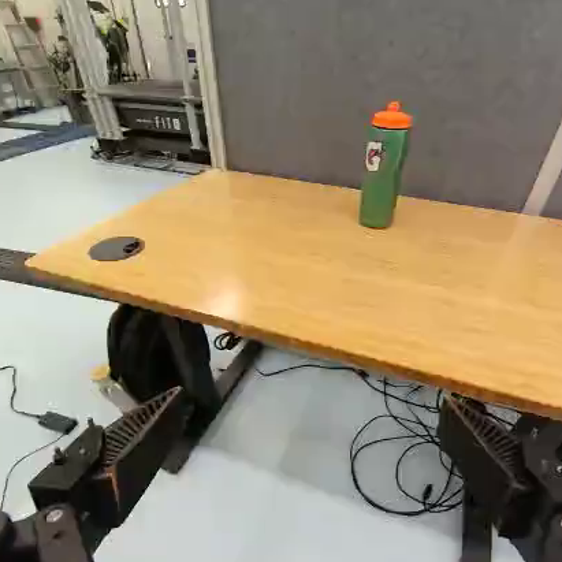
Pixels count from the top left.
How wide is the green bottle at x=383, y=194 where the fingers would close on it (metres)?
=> 0.072m
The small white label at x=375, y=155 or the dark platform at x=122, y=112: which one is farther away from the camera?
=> the dark platform
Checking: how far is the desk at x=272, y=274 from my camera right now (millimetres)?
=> 545mm
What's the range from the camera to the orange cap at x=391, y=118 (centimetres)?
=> 56.4cm
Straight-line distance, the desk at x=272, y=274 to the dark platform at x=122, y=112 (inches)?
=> 127.4in
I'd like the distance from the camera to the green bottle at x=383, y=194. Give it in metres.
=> 0.641m
